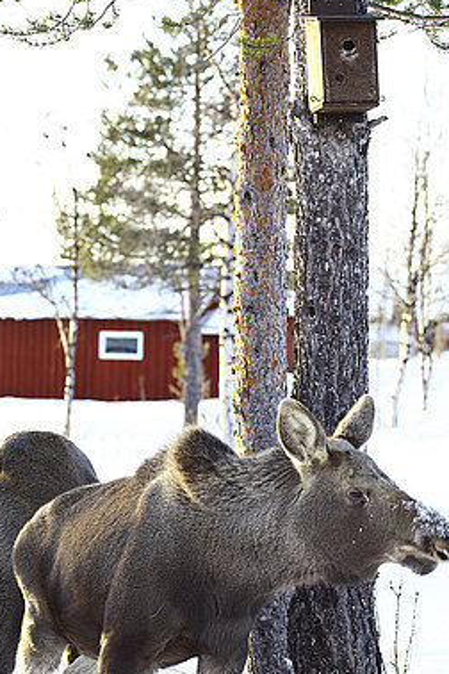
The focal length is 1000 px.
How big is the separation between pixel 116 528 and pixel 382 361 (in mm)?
53763

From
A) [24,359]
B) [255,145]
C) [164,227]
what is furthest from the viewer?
[24,359]

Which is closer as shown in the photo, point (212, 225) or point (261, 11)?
point (261, 11)

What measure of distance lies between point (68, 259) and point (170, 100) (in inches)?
178

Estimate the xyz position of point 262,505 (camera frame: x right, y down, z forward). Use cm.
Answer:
(18, 78, 460)

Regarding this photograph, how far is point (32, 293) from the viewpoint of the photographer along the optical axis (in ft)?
115

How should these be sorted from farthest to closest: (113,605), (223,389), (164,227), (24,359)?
1. (24,359)
2. (164,227)
3. (223,389)
4. (113,605)

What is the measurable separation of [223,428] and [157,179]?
6.28 metres

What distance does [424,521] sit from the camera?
13.6 feet

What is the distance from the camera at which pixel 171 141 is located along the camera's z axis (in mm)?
23816

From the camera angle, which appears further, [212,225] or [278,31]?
[212,225]

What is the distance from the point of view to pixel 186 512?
4.64m

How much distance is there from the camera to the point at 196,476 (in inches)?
188

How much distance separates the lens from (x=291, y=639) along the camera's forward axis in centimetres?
515

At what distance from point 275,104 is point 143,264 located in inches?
687

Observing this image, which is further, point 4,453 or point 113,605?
point 4,453

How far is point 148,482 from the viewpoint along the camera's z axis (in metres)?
4.93

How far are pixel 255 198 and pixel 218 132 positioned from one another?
16.5 metres

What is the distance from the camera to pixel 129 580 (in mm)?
4462

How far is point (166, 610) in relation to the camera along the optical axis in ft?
14.4

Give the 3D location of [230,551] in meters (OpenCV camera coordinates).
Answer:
(0.03, 0.98, 4.54)

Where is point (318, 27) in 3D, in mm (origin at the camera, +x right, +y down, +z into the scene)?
(485, -1607, 5266)

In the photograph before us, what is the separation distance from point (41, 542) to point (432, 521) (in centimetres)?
213
